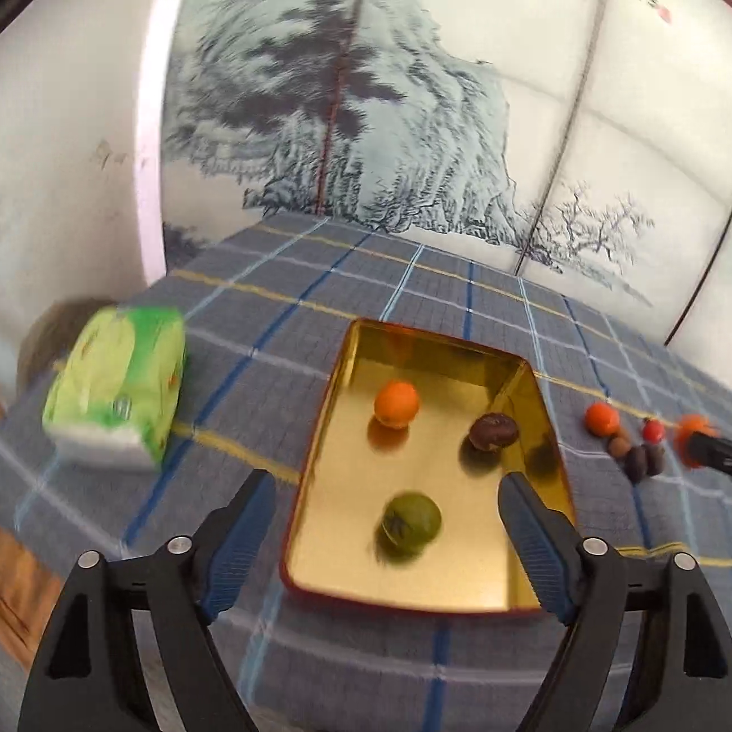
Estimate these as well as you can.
Width-wise, the dark brown fruit at <492, 433> comes in at 4.2 cm.
The green fruit at <410, 523> and the gold tin tray differ in depth, and the closer of them is the green fruit.
Between the green tissue pack and the painted screen, the one lying at greater depth is the painted screen.
